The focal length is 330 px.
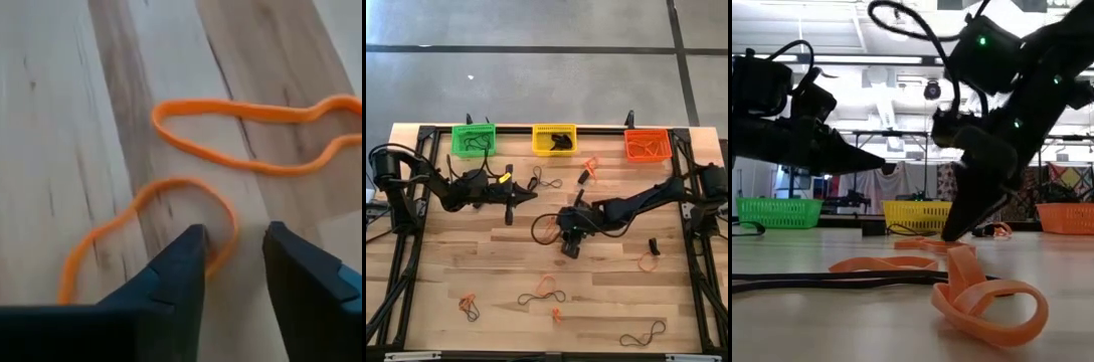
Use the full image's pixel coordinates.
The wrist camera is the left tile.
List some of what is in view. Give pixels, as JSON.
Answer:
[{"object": "orange band", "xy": [153, 231]}]

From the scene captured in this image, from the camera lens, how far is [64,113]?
13.4 cm

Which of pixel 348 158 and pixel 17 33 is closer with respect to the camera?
pixel 348 158

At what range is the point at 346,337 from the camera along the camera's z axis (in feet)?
0.175

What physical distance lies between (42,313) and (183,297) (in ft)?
0.098

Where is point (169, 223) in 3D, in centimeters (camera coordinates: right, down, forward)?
(-0.4, 1.5, 11.6)

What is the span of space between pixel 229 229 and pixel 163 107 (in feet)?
0.167

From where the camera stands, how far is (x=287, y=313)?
80mm

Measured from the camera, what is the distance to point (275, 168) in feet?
0.363

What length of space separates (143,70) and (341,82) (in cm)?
7.5

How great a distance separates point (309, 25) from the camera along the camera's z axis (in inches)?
4.77

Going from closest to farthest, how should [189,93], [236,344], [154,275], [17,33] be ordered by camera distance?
[154,275], [236,344], [189,93], [17,33]

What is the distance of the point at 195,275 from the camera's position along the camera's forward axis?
0.074 m

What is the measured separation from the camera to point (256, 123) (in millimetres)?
117

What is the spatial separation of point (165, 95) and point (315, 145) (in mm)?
59

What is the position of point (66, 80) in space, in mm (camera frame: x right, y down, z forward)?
(-46, -41, 137)

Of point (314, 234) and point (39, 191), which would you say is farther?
point (39, 191)

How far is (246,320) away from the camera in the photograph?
105mm
